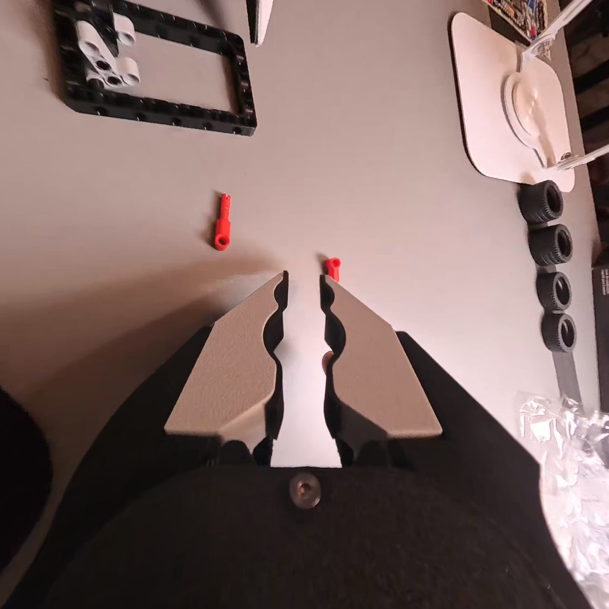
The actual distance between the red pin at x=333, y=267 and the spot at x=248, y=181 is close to 7.4 cm.
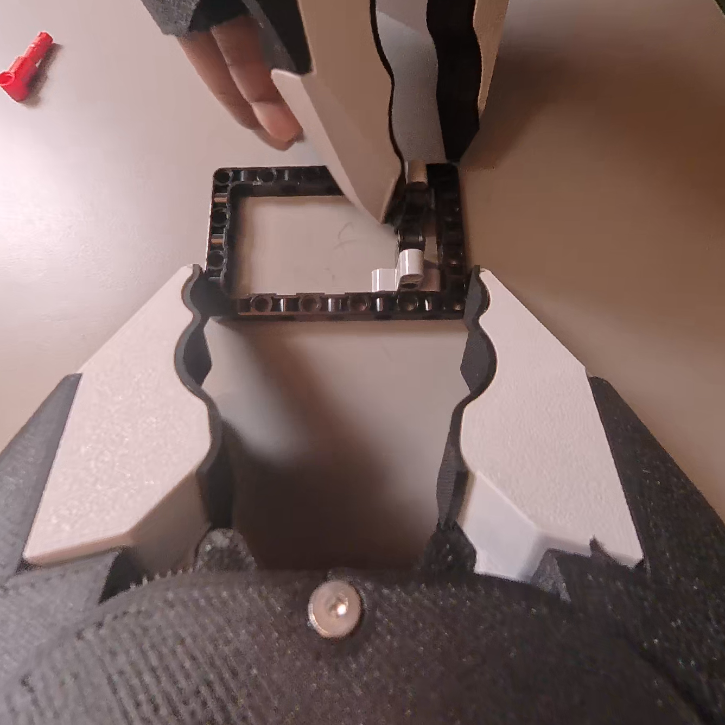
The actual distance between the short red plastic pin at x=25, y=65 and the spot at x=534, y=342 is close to 21.4 cm.
